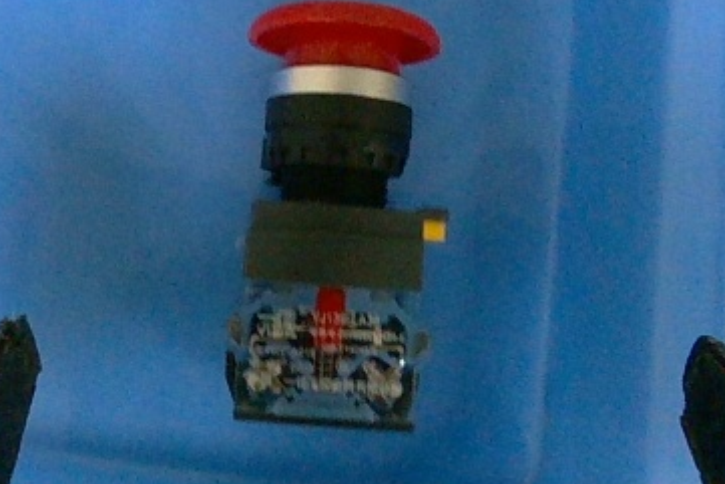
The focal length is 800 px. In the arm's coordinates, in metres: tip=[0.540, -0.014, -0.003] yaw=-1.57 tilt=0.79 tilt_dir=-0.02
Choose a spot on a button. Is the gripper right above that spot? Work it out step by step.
Button: pixel (336, 231)
Where the gripper would land: (316, 343)
Gap right in the image ≈ 0.003 m
Gap up in the image ≈ 0.020 m
Image right, in the arm's axes = (cos(yaw), sin(yaw)) = (cos(-1.57), sin(-1.57)) = (0.001, -1.000)
Image up, in the arm's axes = (-sin(yaw), cos(yaw)) = (1.000, 0.001)
Move = gap right × image right + gap up × image up = 0.003 × (0.001, -1.000) + 0.020 × (1.000, 0.001) = (0.020, -0.003) m
Goal = tip + move = (0.540, -0.014) + (0.020, -0.003) = (0.560, -0.017) m
Distance to move = √(0.020² + (-0.003)²) = 0.02022 m
Lined up (within 0.02 m)? 0.02022 ≥ 0.02, so no
